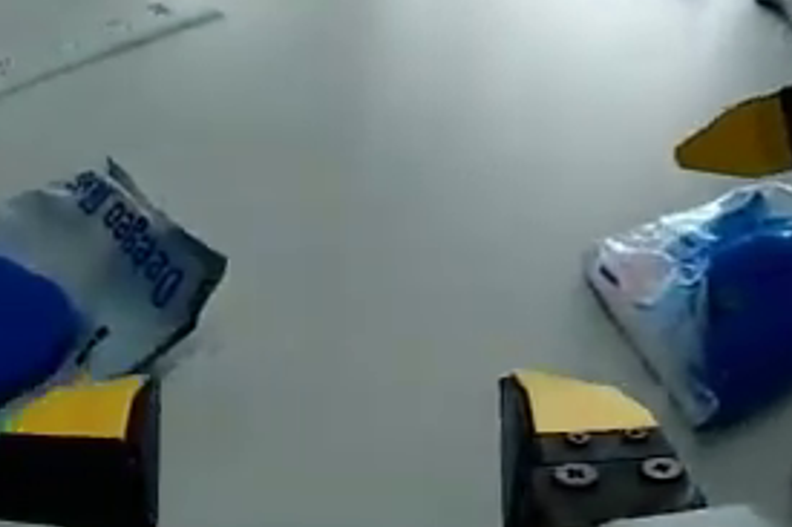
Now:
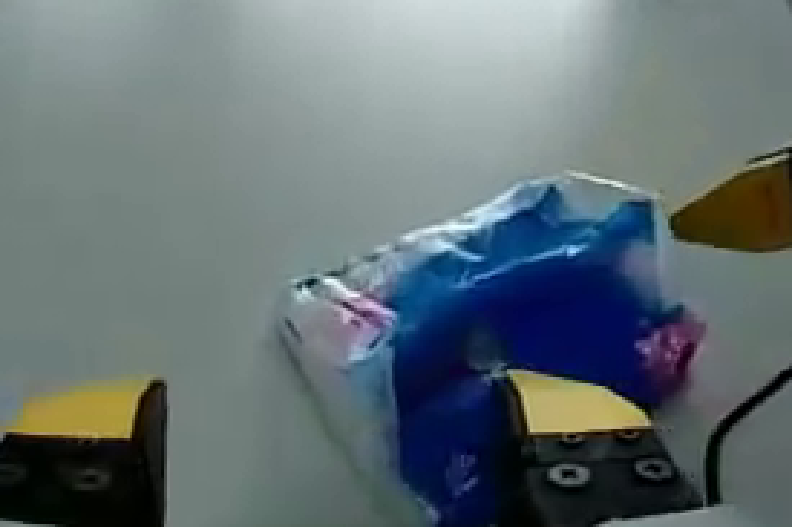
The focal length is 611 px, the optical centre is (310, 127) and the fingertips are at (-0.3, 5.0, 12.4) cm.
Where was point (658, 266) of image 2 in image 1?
out of view
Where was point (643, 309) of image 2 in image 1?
out of view
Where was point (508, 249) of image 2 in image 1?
[732, 233]
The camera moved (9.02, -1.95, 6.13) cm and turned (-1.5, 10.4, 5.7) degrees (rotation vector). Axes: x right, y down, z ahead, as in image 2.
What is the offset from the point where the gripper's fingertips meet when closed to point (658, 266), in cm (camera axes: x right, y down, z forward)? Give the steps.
Match in image 1: out of view, so can't triangulate
Depth by eye ≈ 19.5 cm
Right of the camera ≈ 12.8 cm
Down from the camera ≈ 5.1 cm
From the fingertips = (right, down, depth) - fingertips = (12.8, 5.1, 19.5) - (-0.3, 5.0, 12.4) = (13.1, 0.1, 7.1) cm
Between the fingers? no
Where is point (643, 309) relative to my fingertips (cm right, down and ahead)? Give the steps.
Match in image 1: out of view, so can't triangulate
Depth by eye ≈ 18.7 cm
Right of the camera ≈ 11.8 cm
Down from the camera ≈ 6.5 cm
From the fingertips = (right, down, depth) - fingertips = (11.8, 6.5, 18.7) - (-0.3, 5.0, 12.4) = (12.1, 1.5, 6.3) cm
Between the fingers? no
